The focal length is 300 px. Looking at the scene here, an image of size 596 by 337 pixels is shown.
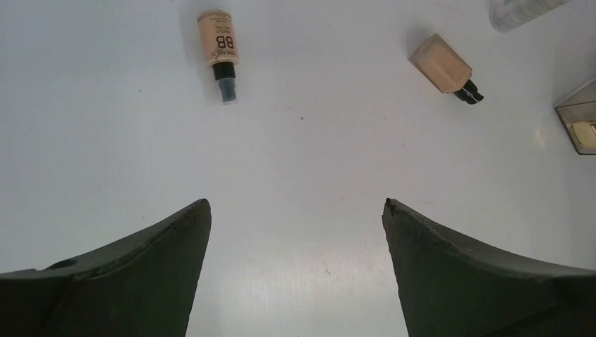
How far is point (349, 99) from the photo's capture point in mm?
373

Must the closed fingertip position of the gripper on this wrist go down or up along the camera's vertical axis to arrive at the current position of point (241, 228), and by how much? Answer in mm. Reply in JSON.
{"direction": "down", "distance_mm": 52}

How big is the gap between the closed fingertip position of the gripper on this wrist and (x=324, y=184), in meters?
0.225

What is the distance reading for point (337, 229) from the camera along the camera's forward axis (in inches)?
14.84

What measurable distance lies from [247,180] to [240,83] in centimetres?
11.4

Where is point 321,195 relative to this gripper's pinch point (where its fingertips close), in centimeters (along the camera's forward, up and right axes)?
(22.3, -1.4, 2.9)

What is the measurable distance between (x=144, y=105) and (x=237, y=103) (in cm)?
10.3

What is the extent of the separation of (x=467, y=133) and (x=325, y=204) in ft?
0.700

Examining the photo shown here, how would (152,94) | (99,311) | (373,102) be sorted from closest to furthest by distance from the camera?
(99,311)
(152,94)
(373,102)

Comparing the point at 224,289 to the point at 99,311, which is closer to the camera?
the point at 99,311

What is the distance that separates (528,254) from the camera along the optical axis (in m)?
0.421

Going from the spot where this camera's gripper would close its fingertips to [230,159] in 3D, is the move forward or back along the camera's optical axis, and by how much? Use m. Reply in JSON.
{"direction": "forward", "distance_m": 0.204}

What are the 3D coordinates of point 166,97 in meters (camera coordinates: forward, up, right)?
(0.340, 0.081, -0.151)

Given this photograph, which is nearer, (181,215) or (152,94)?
(181,215)

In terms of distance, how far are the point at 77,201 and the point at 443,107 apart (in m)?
0.452

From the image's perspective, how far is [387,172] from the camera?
15.12 inches

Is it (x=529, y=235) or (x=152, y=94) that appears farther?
(x=529, y=235)

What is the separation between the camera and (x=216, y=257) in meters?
0.356

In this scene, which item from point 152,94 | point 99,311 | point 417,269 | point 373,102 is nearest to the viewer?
point 99,311

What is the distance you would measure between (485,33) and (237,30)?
0.323m

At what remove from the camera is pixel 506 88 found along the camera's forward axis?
40.6 cm

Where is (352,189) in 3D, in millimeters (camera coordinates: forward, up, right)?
(378, -25, 66)

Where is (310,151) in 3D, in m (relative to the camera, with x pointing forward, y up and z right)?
(0.368, 0.022, 0.013)

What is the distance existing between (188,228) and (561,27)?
0.549m

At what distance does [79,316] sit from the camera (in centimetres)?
6.1

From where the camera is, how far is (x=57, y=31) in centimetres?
32.1

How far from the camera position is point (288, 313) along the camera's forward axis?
372mm
